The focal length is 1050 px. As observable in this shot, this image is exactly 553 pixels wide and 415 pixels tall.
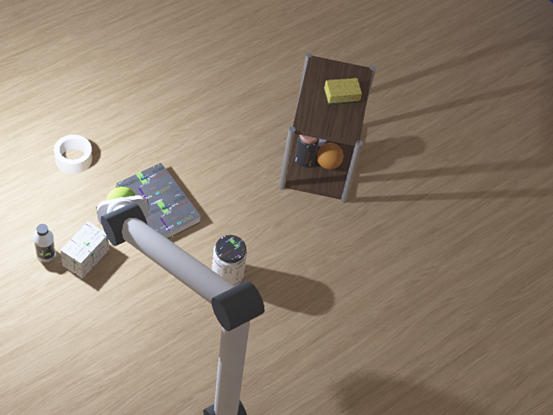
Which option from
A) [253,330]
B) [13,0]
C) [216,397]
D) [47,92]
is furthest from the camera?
[13,0]

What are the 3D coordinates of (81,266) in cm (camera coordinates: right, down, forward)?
(-51.0, 15.5, 275.6)

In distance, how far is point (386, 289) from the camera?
2.88 metres

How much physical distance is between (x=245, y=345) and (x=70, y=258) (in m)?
0.76

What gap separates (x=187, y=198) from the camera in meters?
2.95

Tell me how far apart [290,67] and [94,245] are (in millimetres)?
928

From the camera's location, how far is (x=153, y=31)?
10.958 ft

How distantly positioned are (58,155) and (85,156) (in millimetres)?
75

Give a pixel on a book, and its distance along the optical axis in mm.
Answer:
[163, 201], 2936 mm

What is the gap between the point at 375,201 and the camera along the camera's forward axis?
10.002 feet

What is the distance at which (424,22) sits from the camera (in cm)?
348.8

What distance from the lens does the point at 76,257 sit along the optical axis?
108.18 inches

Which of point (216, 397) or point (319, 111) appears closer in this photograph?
point (216, 397)

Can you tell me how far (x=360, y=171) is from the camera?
310.4cm

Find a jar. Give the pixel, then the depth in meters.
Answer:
(230, 258), 2.724 meters

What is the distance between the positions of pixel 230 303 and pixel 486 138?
1.44 meters

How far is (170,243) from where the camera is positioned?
2227mm

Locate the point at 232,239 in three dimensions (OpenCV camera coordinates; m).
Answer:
(-0.114, 0.083, 2.760)

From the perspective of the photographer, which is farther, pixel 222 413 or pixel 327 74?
pixel 327 74
